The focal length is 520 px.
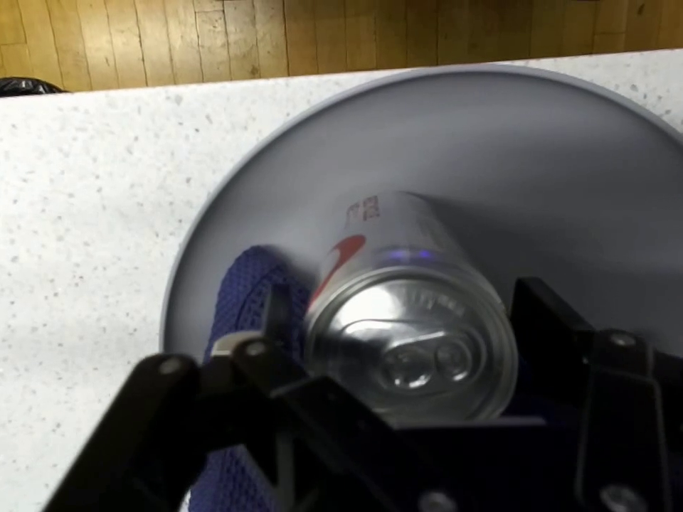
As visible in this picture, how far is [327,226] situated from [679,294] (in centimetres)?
15.6

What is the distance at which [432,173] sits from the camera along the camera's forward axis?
0.221 meters

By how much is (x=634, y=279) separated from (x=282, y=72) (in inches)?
35.82

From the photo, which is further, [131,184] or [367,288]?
[131,184]

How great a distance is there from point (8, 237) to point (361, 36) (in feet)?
2.935

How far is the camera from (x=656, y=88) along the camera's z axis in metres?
0.216

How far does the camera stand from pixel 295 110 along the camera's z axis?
0.218 metres

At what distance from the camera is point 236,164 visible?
225 millimetres

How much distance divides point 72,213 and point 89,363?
0.078 meters

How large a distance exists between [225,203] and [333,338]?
0.327ft

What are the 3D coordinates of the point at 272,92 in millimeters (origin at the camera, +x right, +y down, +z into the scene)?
(-29, -69, 216)

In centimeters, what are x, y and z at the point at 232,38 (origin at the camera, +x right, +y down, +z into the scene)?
(-21.5, -42.8, 100.6)

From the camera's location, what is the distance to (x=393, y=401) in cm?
14.2

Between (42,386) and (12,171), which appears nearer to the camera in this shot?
(12,171)

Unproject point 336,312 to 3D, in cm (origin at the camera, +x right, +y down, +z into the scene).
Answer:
(-0.1, 1.5, 13.9)

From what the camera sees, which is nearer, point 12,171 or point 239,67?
point 12,171

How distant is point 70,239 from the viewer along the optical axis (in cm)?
23.6

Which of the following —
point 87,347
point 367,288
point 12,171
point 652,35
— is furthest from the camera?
point 652,35

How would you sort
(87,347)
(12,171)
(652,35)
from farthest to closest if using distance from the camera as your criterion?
(652,35), (87,347), (12,171)

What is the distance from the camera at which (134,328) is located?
0.250m

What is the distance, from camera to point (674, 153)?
0.698 feet

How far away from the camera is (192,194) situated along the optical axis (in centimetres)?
22.9

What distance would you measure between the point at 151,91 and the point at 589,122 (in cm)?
17.9
